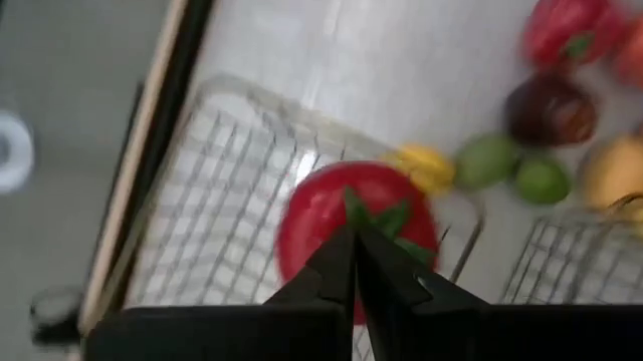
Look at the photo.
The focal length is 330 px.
For the spot at pixel (608, 203) and the red tomato seen at (316, 216), which is farther from the camera? Answer: The spot at pixel (608, 203).
If I'm looking through this camera, how far away is the spot at pixel (394, 111) (centimetres)? Answer: 34.5 cm.
Ranking the spot at pixel (588, 107) and the spot at pixel (245, 153) by distance from the camera, which comes out farther? Answer: The spot at pixel (245, 153).
